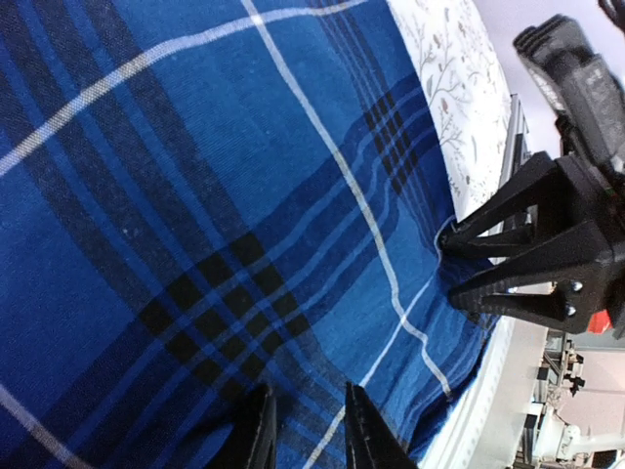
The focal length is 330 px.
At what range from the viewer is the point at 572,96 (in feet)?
0.262

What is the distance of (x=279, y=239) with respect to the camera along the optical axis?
0.295 ft

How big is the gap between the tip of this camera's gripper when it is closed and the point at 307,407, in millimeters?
9

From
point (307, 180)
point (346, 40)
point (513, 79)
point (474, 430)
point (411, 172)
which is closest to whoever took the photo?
point (307, 180)

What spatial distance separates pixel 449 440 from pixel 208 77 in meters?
0.268

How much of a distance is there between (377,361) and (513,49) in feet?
1.653

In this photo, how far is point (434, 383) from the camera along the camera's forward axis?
5.91 inches

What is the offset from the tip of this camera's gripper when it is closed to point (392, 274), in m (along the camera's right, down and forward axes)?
(0.032, -0.034, 0.035)

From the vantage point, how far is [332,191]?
104mm

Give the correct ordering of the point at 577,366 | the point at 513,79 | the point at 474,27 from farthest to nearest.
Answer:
the point at 577,366
the point at 513,79
the point at 474,27

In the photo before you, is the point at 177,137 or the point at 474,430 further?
the point at 474,430

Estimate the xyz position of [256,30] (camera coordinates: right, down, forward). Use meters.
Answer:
(-0.015, -0.055, 0.081)

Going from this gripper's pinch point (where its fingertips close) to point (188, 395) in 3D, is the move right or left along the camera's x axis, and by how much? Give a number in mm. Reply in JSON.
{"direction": "left", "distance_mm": 31}

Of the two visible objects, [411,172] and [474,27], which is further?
[474,27]

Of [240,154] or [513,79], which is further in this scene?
[513,79]

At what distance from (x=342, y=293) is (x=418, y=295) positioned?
0.185ft

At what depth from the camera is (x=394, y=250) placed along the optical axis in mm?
129

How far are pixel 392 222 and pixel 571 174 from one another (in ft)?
0.328

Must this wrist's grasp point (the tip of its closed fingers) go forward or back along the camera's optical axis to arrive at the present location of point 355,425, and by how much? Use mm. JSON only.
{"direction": "back", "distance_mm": 23}

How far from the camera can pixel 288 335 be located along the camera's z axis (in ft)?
0.312

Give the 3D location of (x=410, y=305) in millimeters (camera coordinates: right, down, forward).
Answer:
(45, 34, 142)

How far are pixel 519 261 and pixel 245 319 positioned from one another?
11.8cm

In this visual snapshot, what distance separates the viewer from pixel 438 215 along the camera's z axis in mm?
169

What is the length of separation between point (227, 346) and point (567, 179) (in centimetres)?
16.6

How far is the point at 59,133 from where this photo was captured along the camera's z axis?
2.11 inches

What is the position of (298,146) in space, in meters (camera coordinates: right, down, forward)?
(-0.003, -0.024, 0.093)

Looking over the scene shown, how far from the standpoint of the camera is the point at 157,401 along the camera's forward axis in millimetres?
68
